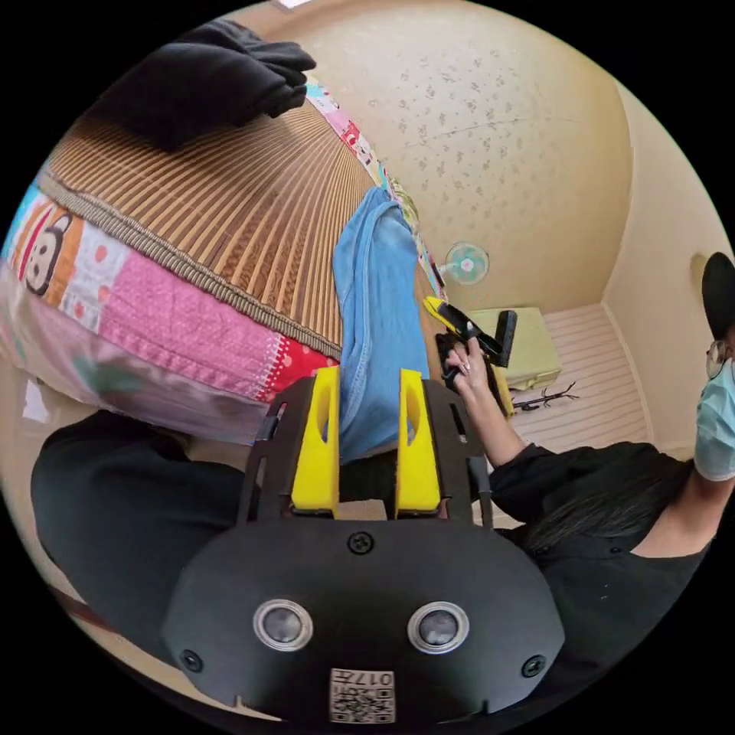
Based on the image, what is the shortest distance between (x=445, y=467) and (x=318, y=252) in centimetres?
24.1

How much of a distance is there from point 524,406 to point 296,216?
2.724m

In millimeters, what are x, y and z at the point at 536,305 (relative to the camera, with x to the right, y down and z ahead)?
(2056, -872, 2155)

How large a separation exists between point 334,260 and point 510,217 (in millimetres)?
1915

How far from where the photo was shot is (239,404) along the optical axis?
156 mm

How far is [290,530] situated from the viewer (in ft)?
0.155

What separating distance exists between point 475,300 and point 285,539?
2562 mm

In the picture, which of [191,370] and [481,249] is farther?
[481,249]

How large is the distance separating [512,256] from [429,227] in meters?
0.882

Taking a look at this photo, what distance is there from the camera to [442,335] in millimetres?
754

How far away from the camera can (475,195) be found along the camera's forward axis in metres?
1.140

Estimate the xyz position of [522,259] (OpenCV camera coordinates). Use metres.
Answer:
(1.459, -1.116, 1.609)

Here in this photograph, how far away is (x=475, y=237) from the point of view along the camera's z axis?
147.2 centimetres

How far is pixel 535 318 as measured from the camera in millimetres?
2113

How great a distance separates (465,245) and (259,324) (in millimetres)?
1758

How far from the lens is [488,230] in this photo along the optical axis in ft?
4.569

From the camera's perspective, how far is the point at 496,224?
1.331 meters

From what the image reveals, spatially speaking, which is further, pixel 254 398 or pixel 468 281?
pixel 468 281

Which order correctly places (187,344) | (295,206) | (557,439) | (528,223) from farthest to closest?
(557,439) → (528,223) → (295,206) → (187,344)

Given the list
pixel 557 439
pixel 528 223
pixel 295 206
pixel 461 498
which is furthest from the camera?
pixel 557 439

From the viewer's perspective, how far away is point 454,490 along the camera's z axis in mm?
65

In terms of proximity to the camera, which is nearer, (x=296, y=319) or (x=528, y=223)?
(x=296, y=319)

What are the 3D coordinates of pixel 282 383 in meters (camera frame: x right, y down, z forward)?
(-0.069, 0.006, 0.162)
